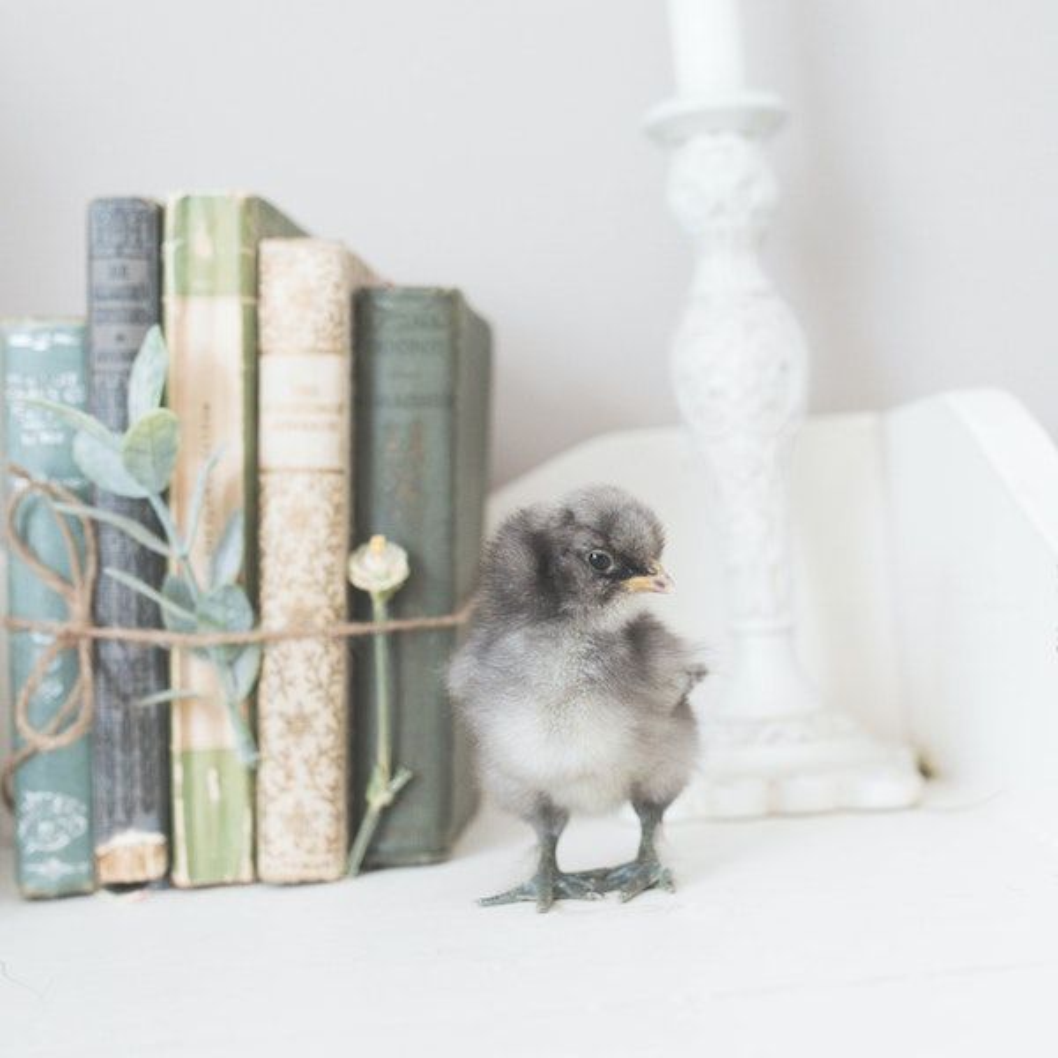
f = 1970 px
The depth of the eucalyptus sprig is 0.48 meters.
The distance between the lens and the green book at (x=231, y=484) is 0.50 meters.
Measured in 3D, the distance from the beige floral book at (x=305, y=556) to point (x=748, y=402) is 0.14 meters.
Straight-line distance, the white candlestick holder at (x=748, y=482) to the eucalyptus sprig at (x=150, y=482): 0.17 meters.
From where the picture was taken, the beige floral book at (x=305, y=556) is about 0.50 meters away.
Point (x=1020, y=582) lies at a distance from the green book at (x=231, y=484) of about 0.21 meters.
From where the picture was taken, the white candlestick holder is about 0.56 meters away.
